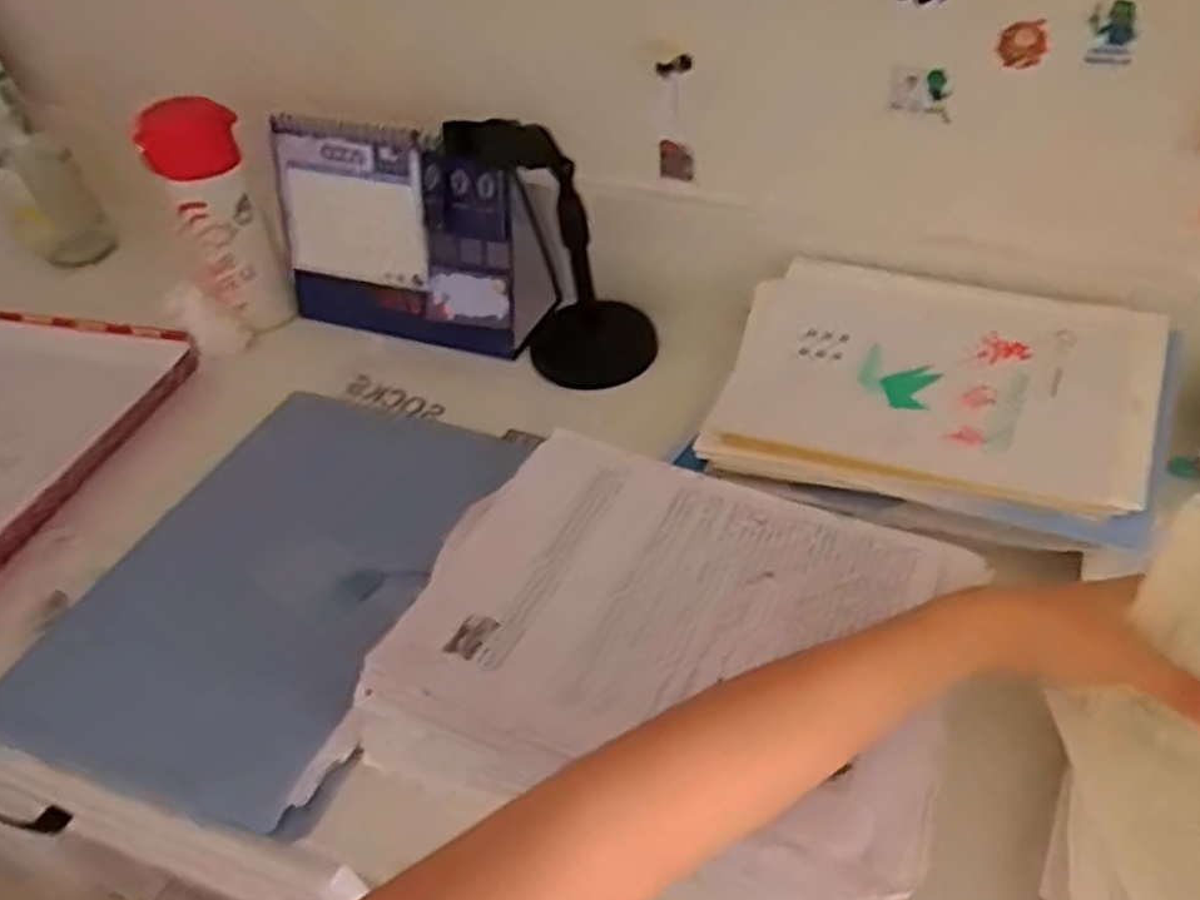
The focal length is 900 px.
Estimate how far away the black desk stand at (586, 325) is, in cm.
72.9
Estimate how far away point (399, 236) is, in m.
0.740
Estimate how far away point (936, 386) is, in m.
0.616
